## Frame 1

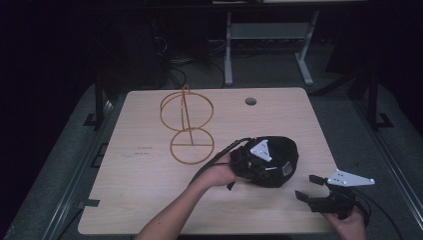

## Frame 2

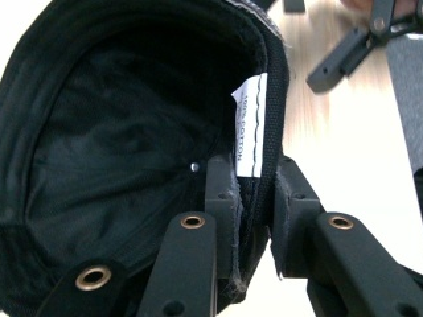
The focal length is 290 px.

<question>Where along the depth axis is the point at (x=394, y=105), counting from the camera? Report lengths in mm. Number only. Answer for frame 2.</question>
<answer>239</answer>
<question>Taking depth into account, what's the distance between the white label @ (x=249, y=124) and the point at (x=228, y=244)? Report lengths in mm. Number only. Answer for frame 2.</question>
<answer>38</answer>
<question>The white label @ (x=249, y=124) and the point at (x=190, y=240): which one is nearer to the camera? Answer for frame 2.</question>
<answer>point at (x=190, y=240)</answer>
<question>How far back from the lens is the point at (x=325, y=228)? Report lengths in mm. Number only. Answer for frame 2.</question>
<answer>68</answer>
